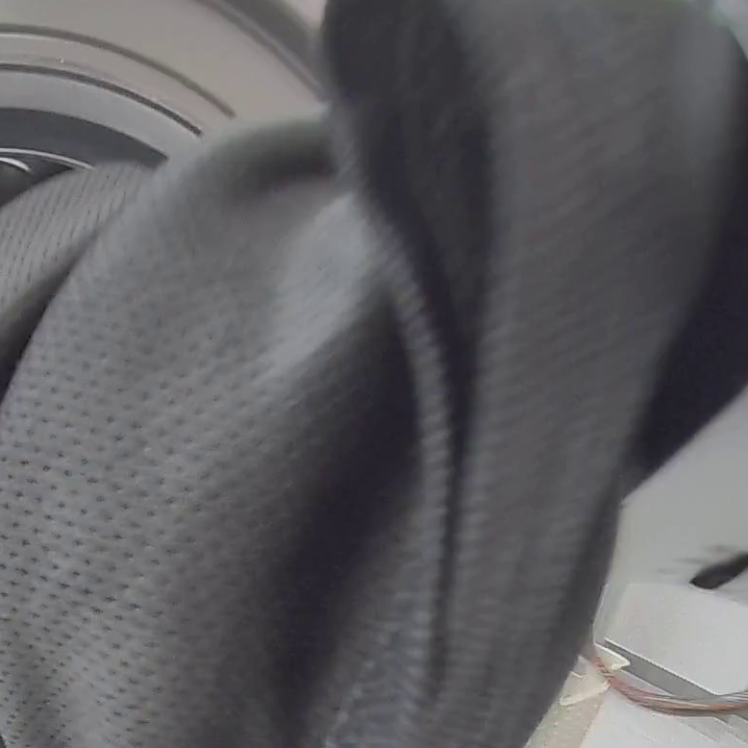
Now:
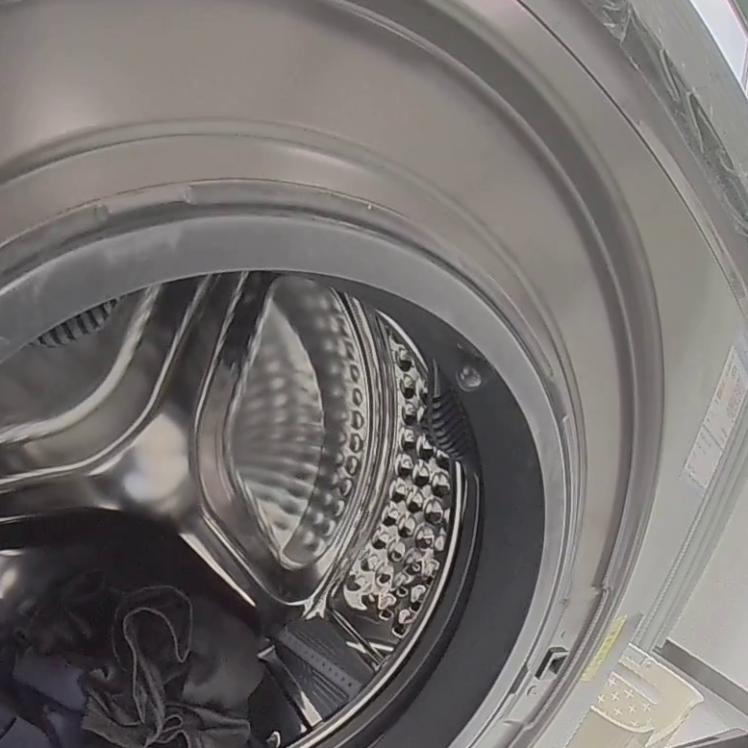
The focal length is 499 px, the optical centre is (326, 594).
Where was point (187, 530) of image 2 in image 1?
hidden
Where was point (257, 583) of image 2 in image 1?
hidden
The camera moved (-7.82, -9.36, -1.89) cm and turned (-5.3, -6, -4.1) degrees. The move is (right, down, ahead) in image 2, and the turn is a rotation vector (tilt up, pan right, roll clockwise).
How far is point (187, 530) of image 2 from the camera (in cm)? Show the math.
Match in image 1: hidden, so can't triangulate
Depth ≈ 44.0 cm
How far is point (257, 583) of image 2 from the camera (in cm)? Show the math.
Match in image 1: hidden, so can't triangulate
Depth ≈ 51.2 cm
